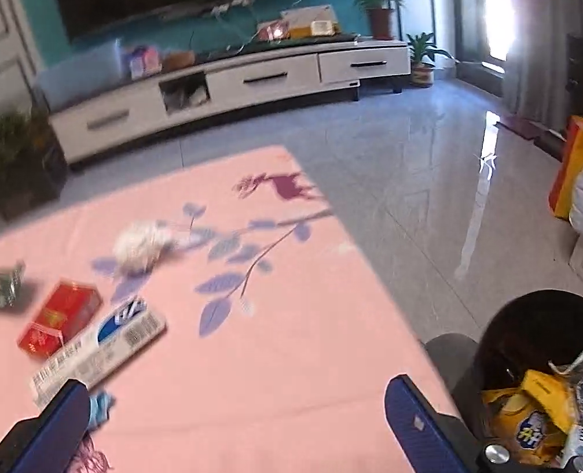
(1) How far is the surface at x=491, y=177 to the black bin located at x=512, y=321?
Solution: roughly 118.1 centimetres
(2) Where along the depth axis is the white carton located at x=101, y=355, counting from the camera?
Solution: 25.1 centimetres.
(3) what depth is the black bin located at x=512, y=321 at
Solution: 27.5 centimetres from the camera.
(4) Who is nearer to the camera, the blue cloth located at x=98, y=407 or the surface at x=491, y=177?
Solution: The blue cloth located at x=98, y=407 is nearer the lens.
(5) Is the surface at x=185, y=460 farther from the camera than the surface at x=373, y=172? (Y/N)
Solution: N
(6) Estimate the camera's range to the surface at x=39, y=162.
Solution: The surface at x=39, y=162 sits about 140.2 centimetres away.
